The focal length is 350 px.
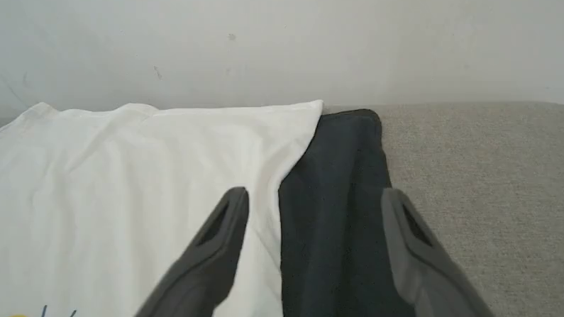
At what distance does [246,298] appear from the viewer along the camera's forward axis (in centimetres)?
19.4

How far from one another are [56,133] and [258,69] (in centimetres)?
25.8

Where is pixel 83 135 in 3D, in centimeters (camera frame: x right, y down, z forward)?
(-20.6, -2.3, 38.6)

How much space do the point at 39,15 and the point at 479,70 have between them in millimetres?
610

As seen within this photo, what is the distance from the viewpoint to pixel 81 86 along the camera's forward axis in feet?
1.91

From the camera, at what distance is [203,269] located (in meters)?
0.08

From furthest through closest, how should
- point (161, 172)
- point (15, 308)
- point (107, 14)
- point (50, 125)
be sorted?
point (107, 14) > point (50, 125) > point (161, 172) > point (15, 308)

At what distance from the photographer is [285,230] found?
0.746 feet

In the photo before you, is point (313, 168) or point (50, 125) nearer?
point (313, 168)

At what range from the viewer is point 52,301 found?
0.688 ft

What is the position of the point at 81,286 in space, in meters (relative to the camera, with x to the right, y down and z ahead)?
(-0.120, 0.077, 0.215)

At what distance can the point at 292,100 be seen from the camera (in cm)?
53.1

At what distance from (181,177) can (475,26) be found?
391 millimetres

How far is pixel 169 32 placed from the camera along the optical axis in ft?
1.65

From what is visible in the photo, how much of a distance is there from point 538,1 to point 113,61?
57.1 centimetres

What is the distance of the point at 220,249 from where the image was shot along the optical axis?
8.4 cm

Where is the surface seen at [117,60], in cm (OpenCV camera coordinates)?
(-23.9, -14.3, 54.3)

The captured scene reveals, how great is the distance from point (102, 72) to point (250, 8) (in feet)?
0.84

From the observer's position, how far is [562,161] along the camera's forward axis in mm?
269

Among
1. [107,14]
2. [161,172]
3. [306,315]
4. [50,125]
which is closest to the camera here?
[306,315]

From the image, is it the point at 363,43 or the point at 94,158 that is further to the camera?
the point at 363,43

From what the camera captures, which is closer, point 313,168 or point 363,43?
point 313,168

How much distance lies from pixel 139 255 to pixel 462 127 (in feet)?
0.98
